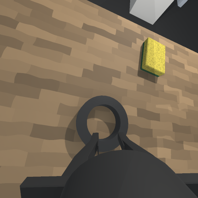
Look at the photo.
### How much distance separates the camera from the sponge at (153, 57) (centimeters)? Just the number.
28.5

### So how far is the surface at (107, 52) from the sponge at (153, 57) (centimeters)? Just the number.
14.3

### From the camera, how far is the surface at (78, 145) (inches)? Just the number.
7.7

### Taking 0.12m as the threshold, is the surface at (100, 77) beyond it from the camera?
yes

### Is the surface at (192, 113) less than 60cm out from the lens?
yes

